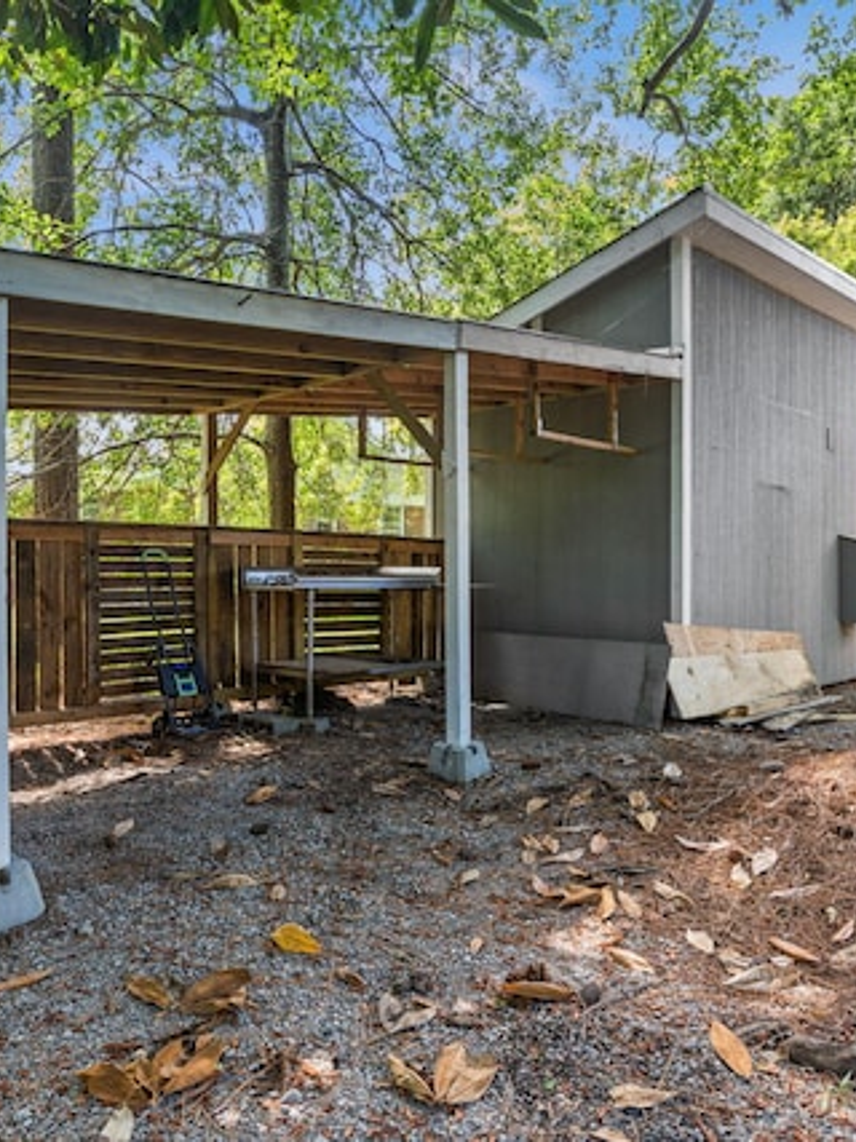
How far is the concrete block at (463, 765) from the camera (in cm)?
465.2
